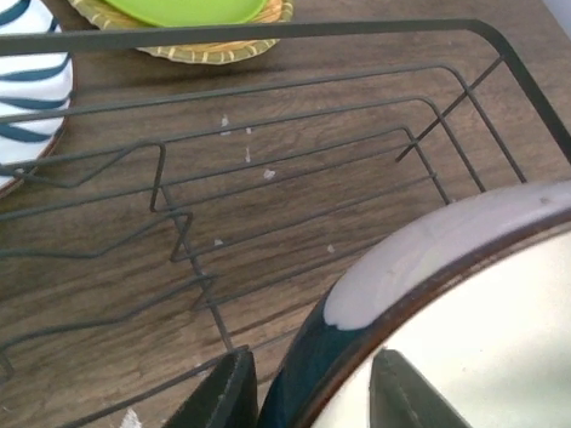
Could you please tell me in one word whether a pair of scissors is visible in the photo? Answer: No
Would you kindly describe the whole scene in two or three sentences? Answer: A gripper holds a dish with a pale inside and a dark rim near an empty dark wire rack. The rack stands on a brown wood-look surface with a few pale marks. Behind it are a bright green dish in a woven basket and a white dish with blue-green stripes.
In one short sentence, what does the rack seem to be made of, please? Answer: It seems to be made of dark metal wire.
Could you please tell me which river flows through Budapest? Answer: The Danube
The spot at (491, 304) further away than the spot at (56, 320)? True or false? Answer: False
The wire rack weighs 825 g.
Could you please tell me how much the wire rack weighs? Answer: 825 g
